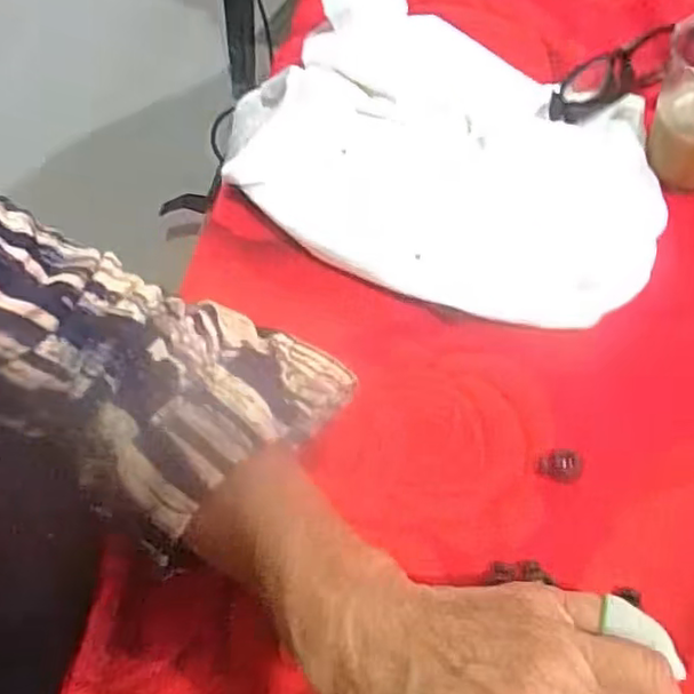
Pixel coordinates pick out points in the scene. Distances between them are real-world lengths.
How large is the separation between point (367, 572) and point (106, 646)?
117mm

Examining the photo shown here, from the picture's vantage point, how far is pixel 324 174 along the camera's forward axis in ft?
1.29

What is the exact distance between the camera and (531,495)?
1.011 ft

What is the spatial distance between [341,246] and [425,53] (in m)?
0.14

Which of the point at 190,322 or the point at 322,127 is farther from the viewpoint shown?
the point at 322,127

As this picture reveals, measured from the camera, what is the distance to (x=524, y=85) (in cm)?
41.7

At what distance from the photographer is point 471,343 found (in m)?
0.35

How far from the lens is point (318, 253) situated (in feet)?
1.25

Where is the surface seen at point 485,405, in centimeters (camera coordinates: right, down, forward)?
(6.8, 2.8, 33.4)

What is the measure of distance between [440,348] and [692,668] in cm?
18.1

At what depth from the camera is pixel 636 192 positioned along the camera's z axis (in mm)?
367

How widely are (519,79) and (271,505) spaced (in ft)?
0.96

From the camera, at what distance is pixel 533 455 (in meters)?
0.32

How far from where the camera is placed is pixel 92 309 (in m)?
0.31

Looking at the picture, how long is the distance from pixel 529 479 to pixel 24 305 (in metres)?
0.21

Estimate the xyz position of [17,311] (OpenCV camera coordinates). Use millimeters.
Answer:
(-114, -12, 281)

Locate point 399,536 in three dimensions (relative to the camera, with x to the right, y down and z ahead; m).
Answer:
(0.025, 0.083, 0.311)

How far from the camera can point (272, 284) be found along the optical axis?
389 millimetres

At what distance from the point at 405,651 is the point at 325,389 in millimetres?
126
